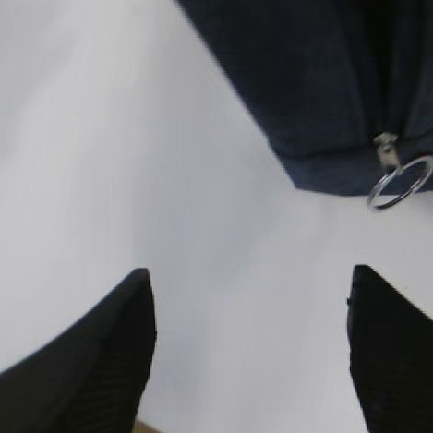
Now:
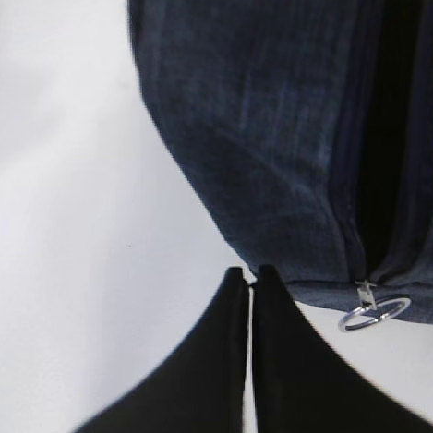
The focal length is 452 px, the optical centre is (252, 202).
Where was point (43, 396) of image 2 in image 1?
hidden
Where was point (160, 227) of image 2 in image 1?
[179, 148]
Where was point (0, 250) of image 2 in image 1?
[41, 194]
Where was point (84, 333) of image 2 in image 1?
[125, 254]
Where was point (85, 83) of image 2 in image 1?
[94, 26]
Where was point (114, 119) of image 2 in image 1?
[125, 55]
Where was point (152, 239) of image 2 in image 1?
[174, 160]
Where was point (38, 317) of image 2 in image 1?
[83, 246]
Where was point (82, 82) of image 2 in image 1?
[91, 26]
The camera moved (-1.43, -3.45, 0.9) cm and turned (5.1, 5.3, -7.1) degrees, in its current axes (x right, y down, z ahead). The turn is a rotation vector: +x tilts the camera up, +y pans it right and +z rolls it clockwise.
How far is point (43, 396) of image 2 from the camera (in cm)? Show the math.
Same point in image 1: hidden, so can't triangulate
Estimated depth: about 28.9 cm
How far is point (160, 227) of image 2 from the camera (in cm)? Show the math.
Same point in image 1: (179, 148)
Lens distortion: small
Corrected for the turn = (179, 148) rotated by (-5.1, -5.3, 7.1) degrees = (141, 176)
Shift in y = 176 - 227 = -51 px
Pixels from centre = 176 - 202 = -26 px
Depth = (focal length * move down - pixels from centre * move ahead) / shift = (452 * (-3.45) - (-26) * 0.9) / (-51) = (-1559.4 - (-23.4)) / (-51) = -1536 / (-51) = 30.1 cm
